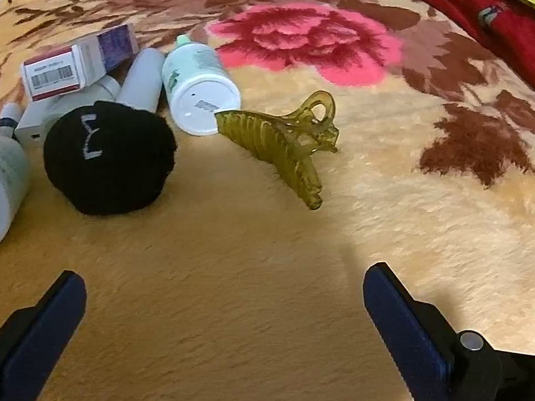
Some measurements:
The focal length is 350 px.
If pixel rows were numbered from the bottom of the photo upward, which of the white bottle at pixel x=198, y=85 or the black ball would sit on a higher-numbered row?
The white bottle.
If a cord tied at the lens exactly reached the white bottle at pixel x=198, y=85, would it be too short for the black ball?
No.
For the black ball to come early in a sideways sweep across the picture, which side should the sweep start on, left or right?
Left.
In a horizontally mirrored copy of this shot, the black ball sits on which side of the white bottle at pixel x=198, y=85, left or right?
Right.
